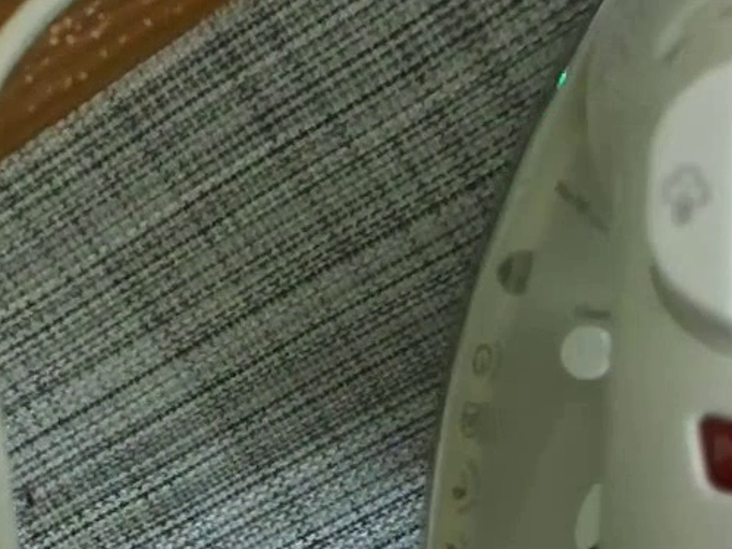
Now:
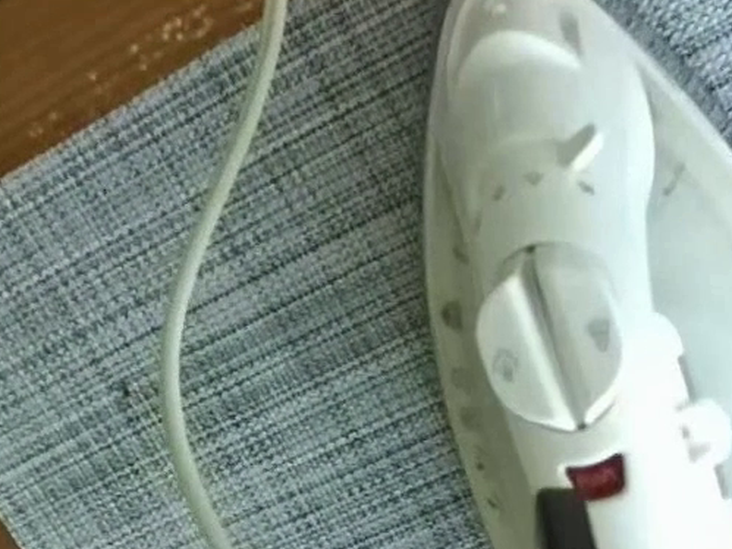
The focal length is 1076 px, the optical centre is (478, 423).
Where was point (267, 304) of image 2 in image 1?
[200, 382]
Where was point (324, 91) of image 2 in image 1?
[259, 117]
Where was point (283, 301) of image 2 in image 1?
[220, 377]
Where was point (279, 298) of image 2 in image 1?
[214, 374]
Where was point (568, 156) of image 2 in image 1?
moved
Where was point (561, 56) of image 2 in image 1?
moved
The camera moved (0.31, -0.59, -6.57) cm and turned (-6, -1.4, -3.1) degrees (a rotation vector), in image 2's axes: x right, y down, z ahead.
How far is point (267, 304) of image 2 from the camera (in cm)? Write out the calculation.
Same point in image 1: (200, 382)
Lens distortion: small
With the camera's turn undone = (200, 382) rotated by (6, 1.4, 3.1) degrees = (231, 255)
Parallax in y = 255 - 304 = -49 px
Pixels from centre = 255 - 423 = -168 px
Depth = (focal length * move down - pixels from centre * move ahead) / parallax = (1076 * (-0.59) - (-168) * (-6.57)) / (-49) = (-634.84 - 1103.76) / (-49) = -1738.6 / (-49) = 35.5 cm
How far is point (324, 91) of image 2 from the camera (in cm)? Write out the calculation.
Same point in image 1: (259, 117)
Lens distortion: small
With the camera's turn undone = (259, 117) rotated by (6, 1.4, 3.1) degrees = (299, -18)
Parallax in y = -18 - 91 = -109 px
Pixels from centre = -18 - 423 = -441 px
Depth = (focal length * move down - pixels from centre * move ahead) / parallax = (1076 * (-0.59) - (-441) * (-6.57)) / (-109) = (-634.84 - 2897.37) / (-109) = -3532.21 / (-109) = 32.4 cm
